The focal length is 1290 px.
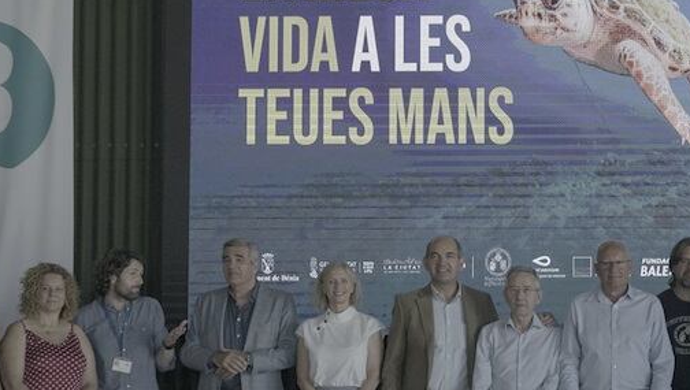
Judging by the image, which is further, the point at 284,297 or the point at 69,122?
the point at 69,122

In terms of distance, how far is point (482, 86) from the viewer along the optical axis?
21.6 ft

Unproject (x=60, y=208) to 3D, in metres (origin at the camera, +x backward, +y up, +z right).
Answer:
(-7.05, -0.08, -1.48)

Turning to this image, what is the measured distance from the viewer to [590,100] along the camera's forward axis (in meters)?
6.50

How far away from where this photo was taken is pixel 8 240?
7039 mm

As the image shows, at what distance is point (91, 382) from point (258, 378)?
0.73 m

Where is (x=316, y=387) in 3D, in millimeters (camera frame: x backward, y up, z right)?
(-5711, -851, -124)

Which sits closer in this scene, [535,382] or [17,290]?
[535,382]

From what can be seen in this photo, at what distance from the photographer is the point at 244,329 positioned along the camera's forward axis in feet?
19.9

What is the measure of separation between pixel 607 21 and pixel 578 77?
32 centimetres

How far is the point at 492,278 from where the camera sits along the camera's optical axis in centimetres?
644

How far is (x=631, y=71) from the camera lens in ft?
21.3

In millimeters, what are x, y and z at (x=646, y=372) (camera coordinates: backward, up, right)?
(-5368, -755, 1281)

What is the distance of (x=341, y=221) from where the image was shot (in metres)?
6.59

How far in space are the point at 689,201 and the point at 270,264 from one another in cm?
213

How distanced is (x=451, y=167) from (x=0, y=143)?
241 centimetres

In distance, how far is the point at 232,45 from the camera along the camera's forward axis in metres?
6.82

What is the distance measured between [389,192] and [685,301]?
66.2 inches

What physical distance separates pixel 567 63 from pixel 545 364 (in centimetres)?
181

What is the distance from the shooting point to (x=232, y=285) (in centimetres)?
609

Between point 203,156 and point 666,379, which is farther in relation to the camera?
point 203,156
